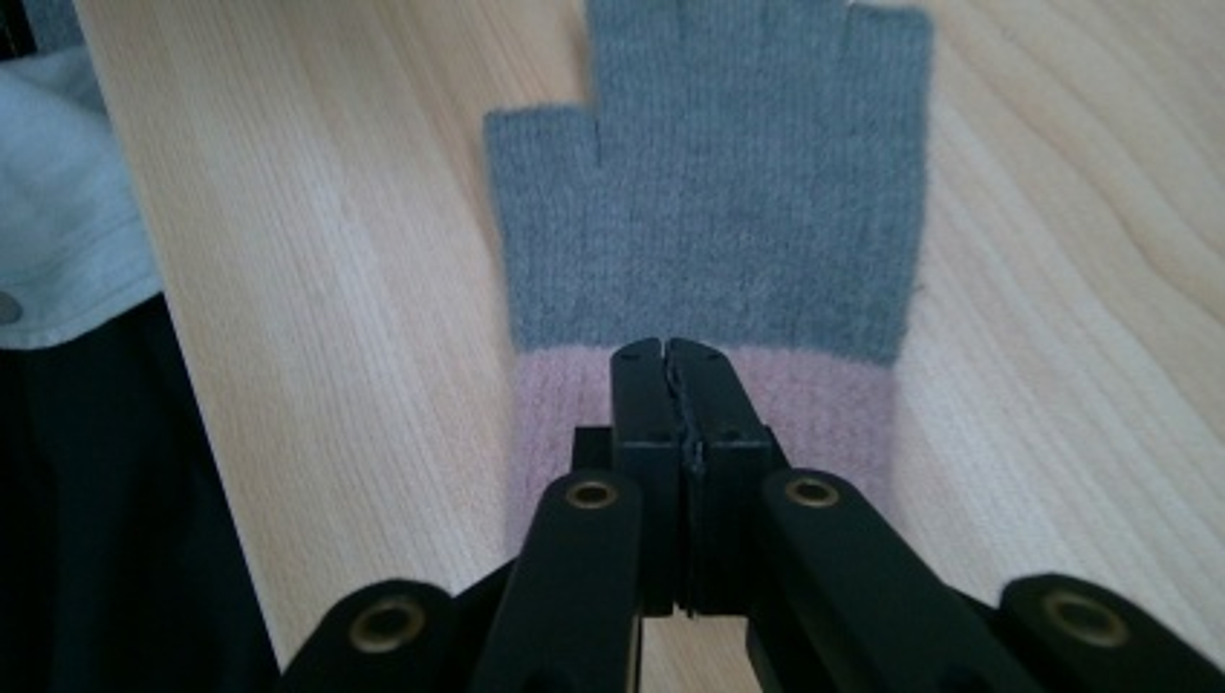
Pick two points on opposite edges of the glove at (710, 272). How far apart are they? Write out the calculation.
True size: about 9.6 cm
Endpoints: (507, 272), (914, 272)
Size in the image = 914 - 507 = 407 px
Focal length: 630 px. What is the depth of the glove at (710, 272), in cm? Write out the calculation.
Depth = focal length * true size / size in the image = 630 * 9.6 / 407 = 14.9 cm
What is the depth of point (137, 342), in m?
0.172
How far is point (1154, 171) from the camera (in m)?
0.157
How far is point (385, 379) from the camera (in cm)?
15.5
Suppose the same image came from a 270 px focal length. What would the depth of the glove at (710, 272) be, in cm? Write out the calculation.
Depth = focal length * true size / size in the image = 270 * 9.6 / 407 = 6.4 cm
